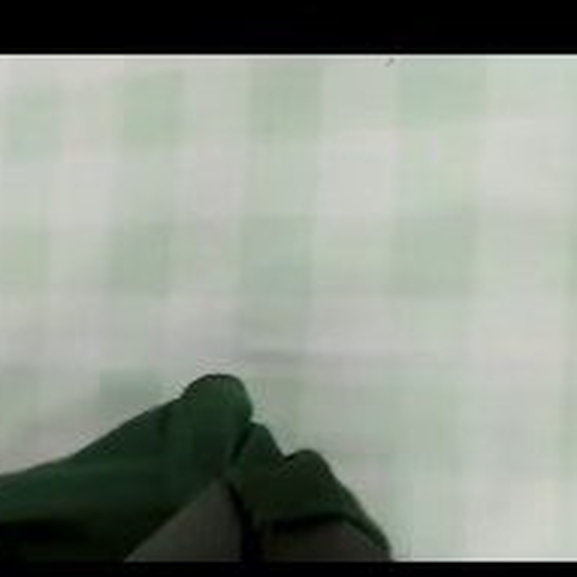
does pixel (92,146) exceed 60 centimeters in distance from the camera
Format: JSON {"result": false}
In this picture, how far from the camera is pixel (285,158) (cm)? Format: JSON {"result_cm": 35.9}
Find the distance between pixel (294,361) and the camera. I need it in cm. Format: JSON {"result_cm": 34.1}
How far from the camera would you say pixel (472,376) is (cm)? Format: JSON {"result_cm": 31.8}
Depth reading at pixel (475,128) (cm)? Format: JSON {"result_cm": 33.4}
